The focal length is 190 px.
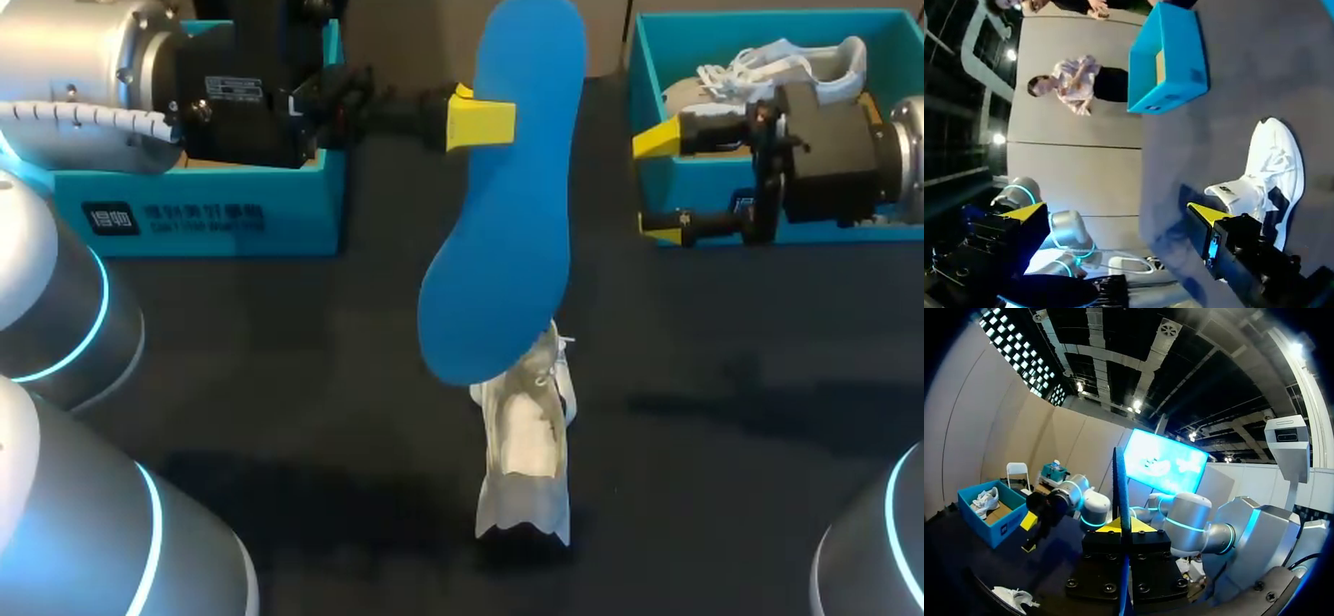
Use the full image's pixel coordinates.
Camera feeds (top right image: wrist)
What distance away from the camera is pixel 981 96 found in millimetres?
3756

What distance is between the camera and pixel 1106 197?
2.013 meters

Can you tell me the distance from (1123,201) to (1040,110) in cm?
131.5

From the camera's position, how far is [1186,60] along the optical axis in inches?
18.54

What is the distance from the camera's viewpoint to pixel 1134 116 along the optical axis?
204.8 centimetres

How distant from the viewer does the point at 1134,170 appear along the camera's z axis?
2.083 metres

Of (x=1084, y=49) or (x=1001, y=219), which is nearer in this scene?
(x=1001, y=219)

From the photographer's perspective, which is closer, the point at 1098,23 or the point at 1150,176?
the point at 1150,176

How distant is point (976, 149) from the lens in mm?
3936

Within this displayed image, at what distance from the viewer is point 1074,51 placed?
5.719 ft

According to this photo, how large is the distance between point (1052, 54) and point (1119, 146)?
1225 mm

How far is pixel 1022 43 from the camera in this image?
157.4 cm

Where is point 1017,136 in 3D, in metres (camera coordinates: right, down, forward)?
(-1.155, -0.166, 1.753)

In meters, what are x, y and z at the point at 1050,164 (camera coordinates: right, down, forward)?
(-0.811, 0.119, 1.853)

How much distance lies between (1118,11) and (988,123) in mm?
4668

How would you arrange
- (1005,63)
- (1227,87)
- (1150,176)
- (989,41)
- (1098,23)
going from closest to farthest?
1. (1227,87)
2. (1150,176)
3. (1098,23)
4. (989,41)
5. (1005,63)

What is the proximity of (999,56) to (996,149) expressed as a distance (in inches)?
106.99

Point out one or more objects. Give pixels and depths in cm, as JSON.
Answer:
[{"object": "shoe", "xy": [1268, 172], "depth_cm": 22.7}]
